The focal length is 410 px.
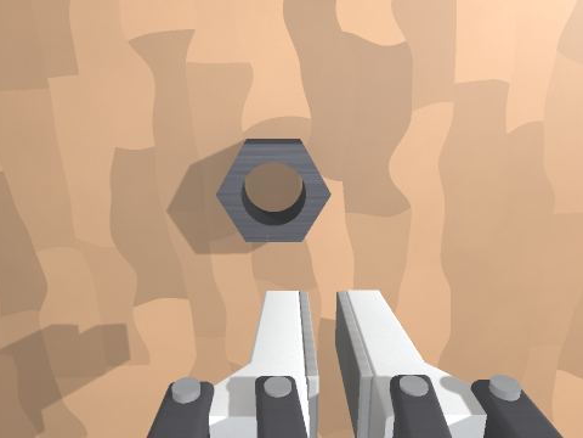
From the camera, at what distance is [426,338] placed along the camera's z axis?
0.20 m

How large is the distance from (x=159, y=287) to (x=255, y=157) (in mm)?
80

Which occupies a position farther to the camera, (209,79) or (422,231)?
(422,231)

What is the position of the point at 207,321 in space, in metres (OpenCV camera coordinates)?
(-0.040, 0.049, 0.196)

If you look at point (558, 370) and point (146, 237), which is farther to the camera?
point (558, 370)

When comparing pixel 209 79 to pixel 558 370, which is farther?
pixel 558 370

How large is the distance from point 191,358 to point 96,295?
2.12 inches

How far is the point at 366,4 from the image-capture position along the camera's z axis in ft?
0.52

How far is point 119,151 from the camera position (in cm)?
17.1

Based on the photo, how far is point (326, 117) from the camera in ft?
0.56

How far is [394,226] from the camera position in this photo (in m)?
0.19

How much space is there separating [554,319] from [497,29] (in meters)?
0.14

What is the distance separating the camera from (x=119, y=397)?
0.675 feet

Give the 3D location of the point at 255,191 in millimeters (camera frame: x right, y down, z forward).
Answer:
(-16, -12, 179)

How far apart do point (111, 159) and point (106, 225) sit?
2.9cm

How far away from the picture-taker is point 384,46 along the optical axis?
164mm

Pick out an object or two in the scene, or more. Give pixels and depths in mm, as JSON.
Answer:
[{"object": "nut", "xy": [279, 220], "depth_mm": 168}]

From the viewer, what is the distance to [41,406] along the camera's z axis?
0.674 feet
